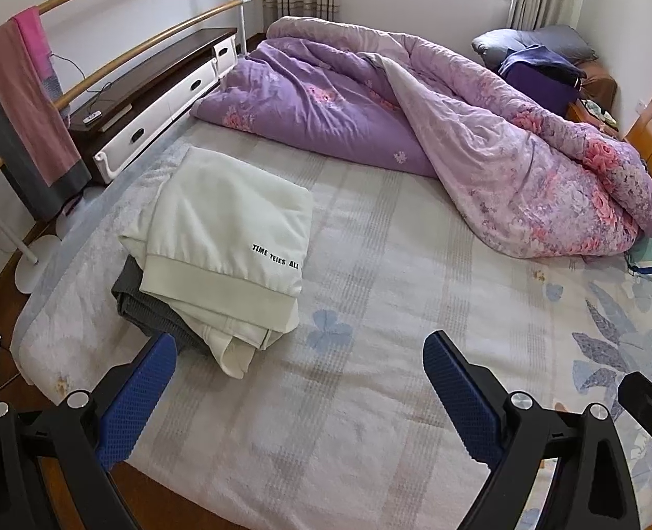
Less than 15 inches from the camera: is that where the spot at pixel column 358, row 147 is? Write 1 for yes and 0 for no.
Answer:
0
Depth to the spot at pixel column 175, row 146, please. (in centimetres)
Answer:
82.7 centimetres
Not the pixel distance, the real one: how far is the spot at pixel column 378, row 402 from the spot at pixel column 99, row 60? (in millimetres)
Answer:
2038 millimetres
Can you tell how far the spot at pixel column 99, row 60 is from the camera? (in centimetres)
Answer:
117.5 centimetres
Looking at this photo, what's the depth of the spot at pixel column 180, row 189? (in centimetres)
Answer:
49.6 centimetres
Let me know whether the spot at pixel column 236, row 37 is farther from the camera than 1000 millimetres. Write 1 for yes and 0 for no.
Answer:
1
